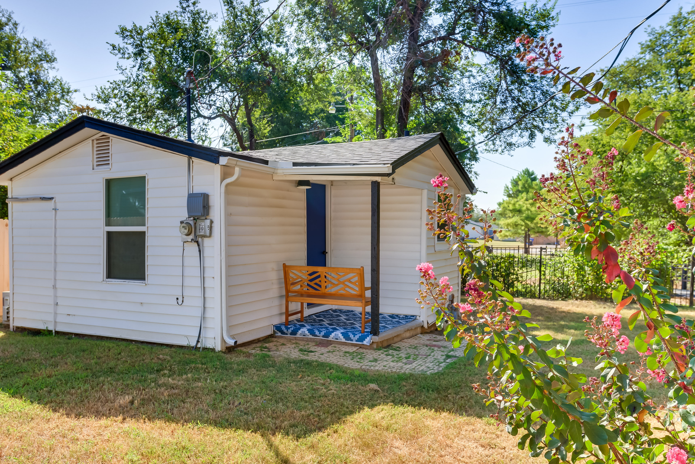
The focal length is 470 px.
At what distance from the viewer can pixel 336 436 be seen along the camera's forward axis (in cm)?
358

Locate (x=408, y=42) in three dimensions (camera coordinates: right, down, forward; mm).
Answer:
(1951, -6098, 15047)

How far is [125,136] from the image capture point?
20.8ft

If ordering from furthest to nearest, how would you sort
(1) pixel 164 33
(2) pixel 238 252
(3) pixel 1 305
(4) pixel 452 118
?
(1) pixel 164 33
(4) pixel 452 118
(3) pixel 1 305
(2) pixel 238 252

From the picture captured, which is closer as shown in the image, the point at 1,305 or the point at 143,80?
the point at 1,305

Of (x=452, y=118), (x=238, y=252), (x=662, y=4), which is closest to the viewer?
(x=662, y=4)

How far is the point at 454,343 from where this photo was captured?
80.7 inches

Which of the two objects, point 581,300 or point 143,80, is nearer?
point 581,300

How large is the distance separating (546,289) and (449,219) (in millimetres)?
11355

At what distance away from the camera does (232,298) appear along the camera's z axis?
6.18 meters

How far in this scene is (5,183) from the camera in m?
7.87

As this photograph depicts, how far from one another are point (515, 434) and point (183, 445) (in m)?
2.39

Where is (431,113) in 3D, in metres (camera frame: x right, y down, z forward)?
(2.85, -4.00, 15.76)

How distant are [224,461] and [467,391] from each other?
2.57 meters

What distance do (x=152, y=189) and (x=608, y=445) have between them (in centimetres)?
611

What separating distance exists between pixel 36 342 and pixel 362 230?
5.23 m

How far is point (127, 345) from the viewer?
6375 millimetres

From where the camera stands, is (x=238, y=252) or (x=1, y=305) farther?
(x=1, y=305)

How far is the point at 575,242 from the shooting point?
2.37m

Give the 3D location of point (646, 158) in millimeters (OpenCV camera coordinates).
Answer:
(980, -242, 1532)

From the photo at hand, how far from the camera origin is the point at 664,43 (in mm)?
18125

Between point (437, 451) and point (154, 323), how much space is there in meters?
4.57

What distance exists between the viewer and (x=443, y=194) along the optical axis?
229 centimetres
